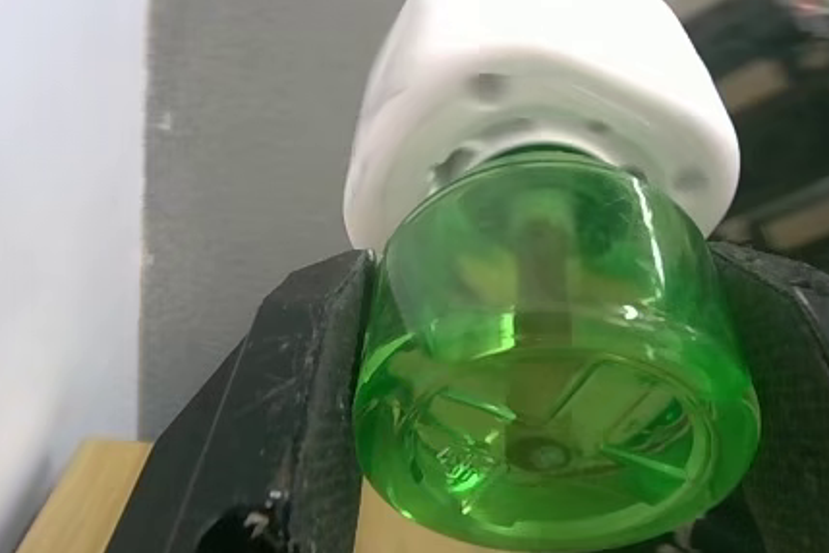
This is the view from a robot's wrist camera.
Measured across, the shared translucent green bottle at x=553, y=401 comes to 1.5 in.
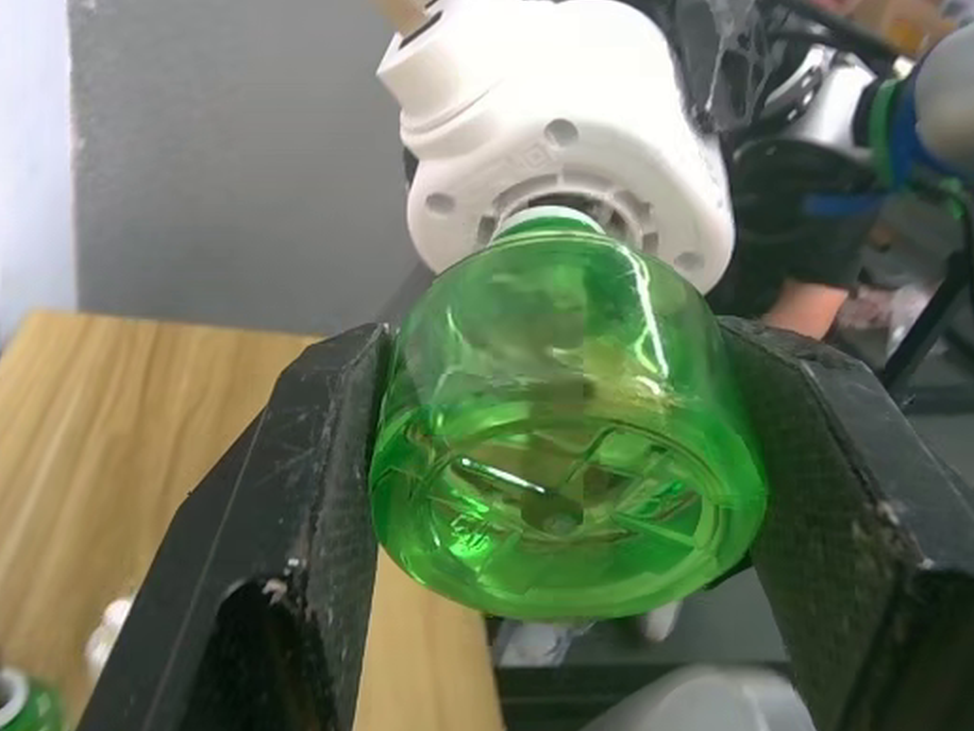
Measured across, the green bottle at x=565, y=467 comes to 1.6 in.
